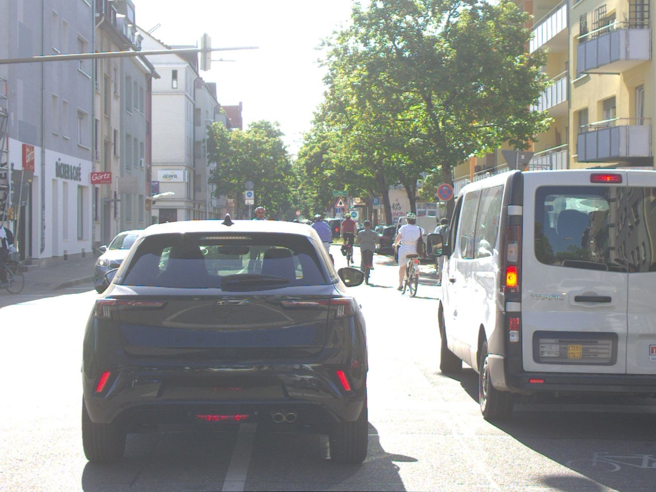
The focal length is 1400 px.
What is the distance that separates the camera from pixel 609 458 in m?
9.62

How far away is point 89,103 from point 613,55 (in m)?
20.0

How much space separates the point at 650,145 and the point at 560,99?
668 inches

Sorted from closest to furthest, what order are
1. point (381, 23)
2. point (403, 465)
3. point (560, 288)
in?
point (403, 465), point (560, 288), point (381, 23)

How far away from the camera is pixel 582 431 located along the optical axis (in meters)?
10.7

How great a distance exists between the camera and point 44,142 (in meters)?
43.2

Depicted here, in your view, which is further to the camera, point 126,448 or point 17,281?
point 17,281

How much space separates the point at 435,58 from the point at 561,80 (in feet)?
20.4

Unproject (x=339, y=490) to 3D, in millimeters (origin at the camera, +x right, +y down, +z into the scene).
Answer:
(65, 1403, 8141)

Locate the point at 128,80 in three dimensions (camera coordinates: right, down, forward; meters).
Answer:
(-9.37, -7.74, 65.81)

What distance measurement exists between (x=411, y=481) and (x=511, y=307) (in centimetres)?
218

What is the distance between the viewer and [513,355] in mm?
10222

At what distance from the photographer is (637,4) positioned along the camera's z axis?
44430mm

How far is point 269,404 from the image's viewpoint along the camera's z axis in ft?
26.6

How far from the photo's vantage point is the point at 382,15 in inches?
1914

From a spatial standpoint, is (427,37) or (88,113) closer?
(427,37)

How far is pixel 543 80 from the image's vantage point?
1979 inches

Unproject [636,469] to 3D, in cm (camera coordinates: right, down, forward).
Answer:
(198, 143, 906)

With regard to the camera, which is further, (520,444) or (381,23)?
(381,23)

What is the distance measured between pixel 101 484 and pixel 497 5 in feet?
143

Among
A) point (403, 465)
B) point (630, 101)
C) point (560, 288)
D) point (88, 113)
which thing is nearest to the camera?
point (403, 465)

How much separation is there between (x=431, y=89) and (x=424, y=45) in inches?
67.9

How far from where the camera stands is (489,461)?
9245mm
